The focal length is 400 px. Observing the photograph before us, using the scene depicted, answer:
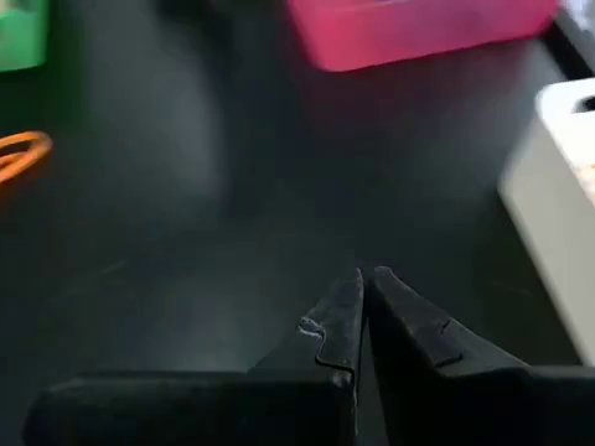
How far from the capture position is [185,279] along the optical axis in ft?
0.887

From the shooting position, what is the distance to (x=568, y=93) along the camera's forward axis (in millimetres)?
233

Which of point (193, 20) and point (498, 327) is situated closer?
point (498, 327)

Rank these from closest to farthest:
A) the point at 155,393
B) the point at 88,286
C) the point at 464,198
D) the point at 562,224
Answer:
the point at 155,393 < the point at 562,224 < the point at 88,286 < the point at 464,198

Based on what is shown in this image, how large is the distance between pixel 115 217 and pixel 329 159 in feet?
0.522

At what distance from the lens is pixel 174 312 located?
10.25 inches

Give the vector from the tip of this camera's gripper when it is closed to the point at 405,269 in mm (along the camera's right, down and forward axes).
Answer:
(54, 14, 160)

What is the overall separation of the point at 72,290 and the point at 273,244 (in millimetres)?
130

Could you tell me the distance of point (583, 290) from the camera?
0.731 ft

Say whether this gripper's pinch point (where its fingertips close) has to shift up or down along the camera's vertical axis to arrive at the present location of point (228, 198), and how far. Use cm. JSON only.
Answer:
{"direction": "up", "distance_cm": 3.5}

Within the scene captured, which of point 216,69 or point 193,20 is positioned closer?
point 216,69

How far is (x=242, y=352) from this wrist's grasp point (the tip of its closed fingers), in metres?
0.161

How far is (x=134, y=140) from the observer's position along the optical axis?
32.5 cm

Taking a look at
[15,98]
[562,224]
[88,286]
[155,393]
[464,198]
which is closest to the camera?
[155,393]

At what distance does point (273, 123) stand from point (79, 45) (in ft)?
0.654

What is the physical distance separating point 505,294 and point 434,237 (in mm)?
60

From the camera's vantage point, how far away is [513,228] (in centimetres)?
27.9

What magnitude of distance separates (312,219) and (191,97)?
154 millimetres

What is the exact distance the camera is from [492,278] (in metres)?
0.263

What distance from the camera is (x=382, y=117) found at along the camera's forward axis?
12.99 inches

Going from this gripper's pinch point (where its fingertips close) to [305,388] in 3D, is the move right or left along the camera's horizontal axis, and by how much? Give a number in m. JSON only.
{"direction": "left", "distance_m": 0.019}

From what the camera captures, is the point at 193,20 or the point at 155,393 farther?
the point at 193,20

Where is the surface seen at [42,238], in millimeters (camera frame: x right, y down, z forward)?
(-172, 10, 287)

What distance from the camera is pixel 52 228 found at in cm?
29.1

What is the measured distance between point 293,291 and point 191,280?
2.62 inches

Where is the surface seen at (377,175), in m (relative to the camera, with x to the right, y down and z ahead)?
(0.061, -0.036, 0.304)

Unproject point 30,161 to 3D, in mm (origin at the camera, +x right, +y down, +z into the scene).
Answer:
(-197, -45, 315)
